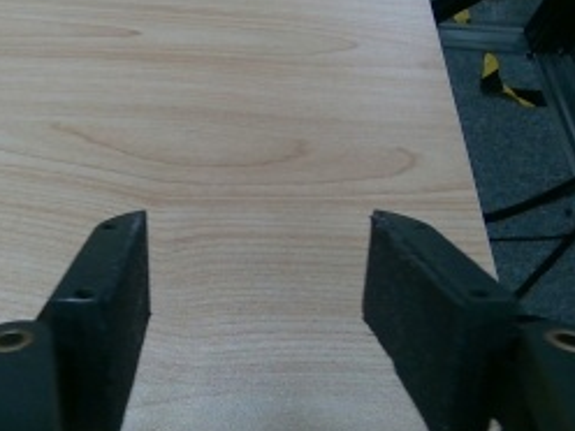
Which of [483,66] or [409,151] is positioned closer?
[409,151]

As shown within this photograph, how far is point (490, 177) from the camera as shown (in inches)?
38.29

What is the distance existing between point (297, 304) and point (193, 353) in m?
0.036

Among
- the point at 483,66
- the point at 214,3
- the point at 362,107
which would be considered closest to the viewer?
the point at 362,107

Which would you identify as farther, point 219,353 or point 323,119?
point 323,119

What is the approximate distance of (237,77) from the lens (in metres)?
0.211

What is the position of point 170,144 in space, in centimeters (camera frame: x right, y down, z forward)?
(-4.5, -2.7, 18.8)

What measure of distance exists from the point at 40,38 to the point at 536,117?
105.4cm

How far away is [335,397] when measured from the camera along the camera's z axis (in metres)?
0.147

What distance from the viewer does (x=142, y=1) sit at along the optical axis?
230 millimetres

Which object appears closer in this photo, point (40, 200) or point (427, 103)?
point (40, 200)

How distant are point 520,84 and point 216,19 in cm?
103.9

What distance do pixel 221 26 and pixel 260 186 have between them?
9.0 centimetres

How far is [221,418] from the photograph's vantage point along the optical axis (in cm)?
13.9

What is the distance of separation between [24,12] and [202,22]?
0.083 metres

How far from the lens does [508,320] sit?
74mm

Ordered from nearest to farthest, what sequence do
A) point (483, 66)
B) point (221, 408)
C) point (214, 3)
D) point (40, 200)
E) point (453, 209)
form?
1. point (221, 408)
2. point (40, 200)
3. point (453, 209)
4. point (214, 3)
5. point (483, 66)

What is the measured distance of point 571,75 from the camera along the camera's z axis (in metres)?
1.153

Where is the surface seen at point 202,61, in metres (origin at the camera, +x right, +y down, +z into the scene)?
(-0.037, -0.066, 0.214)

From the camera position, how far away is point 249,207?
0.178 m

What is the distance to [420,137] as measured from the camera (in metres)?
0.206

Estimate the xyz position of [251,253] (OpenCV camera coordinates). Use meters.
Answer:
(-0.012, 0.013, 0.168)

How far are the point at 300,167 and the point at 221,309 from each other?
0.206 ft
